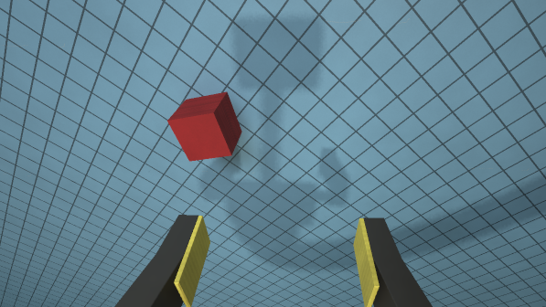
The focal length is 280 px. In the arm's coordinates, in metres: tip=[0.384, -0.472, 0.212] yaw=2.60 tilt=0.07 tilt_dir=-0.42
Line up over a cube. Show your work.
Cube: pixel (206, 127)
Where the gripper would land: (299, 109)
Error right in the image ~ -0.062 m
Error up in the image ~ 0.001 m
Image right, in the arm's axes = (cos(yaw), sin(yaw)) = (cos(2.60), sin(2.60)) = (-0.857, 0.516)
Image up, in the arm's axes = (-sin(yaw), cos(yaw)) = (-0.516, -0.857)
Move = error right * image right + error up * image up = -0.062 * (-0.857, 0.516) + 0.001 * (-0.516, -0.857) = (0.053, -0.033) m
Target = tip + move = (0.384, -0.472) + (0.053, -0.033) = (0.437, -0.505) m
Distance to move = sqrt(0.053**2 + (-0.033)**2) = 0.062 m
Lined up to begin with (within 0.02 m)? 0.062 >= 0.02, so no
